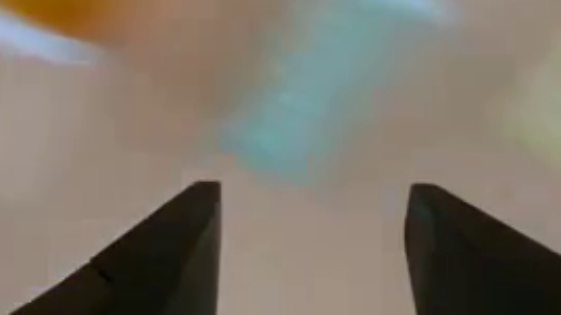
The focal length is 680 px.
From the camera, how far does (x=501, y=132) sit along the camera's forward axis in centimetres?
19.5

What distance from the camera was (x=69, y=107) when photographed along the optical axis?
7.58 inches

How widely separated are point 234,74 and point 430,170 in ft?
0.21

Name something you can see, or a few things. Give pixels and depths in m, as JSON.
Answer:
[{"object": "pale teal bottle", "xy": [315, 67], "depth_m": 0.191}]

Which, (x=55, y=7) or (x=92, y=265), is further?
(x=55, y=7)

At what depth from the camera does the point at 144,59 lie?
0.19 meters

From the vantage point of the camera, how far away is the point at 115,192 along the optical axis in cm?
19.7

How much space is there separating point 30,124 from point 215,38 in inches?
2.35

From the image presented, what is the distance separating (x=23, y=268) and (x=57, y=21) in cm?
7.4

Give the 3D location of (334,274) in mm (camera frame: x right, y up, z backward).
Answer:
(16, -34, -203)

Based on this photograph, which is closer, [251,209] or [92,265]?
[92,265]

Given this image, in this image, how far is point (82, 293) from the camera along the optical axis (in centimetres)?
7.0

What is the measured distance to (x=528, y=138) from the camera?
0.20 metres

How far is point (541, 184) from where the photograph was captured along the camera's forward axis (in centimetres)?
19.8

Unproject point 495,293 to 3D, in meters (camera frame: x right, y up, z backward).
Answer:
(0.023, -0.014, -0.075)

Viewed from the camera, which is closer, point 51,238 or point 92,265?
point 92,265

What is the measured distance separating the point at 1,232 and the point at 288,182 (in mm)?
86

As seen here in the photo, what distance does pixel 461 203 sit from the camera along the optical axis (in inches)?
3.88
